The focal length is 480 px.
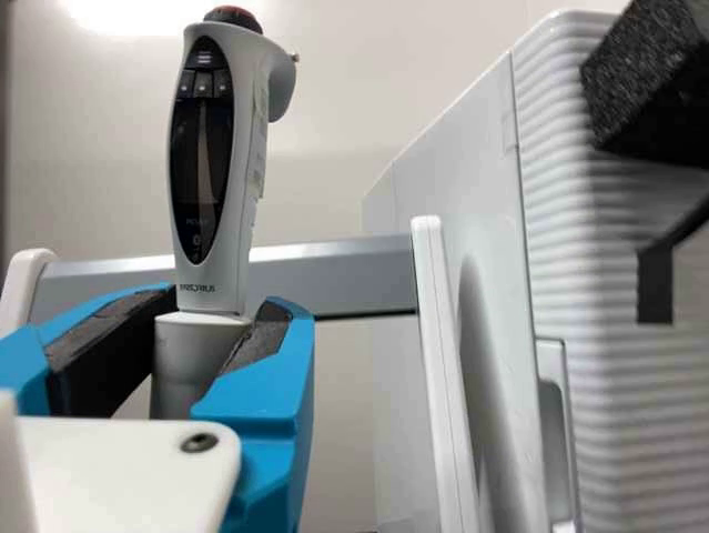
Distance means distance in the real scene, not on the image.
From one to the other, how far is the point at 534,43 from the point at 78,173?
0.942 metres

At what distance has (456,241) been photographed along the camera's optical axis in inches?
13.41

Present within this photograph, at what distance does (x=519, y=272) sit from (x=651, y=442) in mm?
98

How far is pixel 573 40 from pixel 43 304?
342mm

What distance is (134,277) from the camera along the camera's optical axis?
1.031ft

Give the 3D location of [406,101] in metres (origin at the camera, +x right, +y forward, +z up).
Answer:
(0.102, 0.951, 0.323)

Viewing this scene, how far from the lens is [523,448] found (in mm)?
265

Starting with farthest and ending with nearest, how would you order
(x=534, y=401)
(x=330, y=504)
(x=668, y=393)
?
(x=330, y=504) → (x=534, y=401) → (x=668, y=393)

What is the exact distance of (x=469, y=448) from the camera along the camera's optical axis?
0.257 metres

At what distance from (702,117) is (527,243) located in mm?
92

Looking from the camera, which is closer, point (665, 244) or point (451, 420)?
point (665, 244)

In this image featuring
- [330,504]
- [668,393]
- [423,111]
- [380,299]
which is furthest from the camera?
[423,111]

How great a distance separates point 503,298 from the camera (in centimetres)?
28.3

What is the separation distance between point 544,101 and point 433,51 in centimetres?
80.2

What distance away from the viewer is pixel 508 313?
0.278 metres

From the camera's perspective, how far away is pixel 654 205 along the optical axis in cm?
22.9

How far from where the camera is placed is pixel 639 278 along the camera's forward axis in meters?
0.224

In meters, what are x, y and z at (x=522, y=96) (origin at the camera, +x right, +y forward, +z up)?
(0.089, 0.260, 0.091)

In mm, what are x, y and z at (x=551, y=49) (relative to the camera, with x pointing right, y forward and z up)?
(96, 239, 106)

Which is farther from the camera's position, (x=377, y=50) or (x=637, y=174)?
(x=377, y=50)

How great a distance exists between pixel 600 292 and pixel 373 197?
0.366 meters

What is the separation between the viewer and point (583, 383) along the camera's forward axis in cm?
22.3

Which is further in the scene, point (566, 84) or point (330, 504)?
point (330, 504)
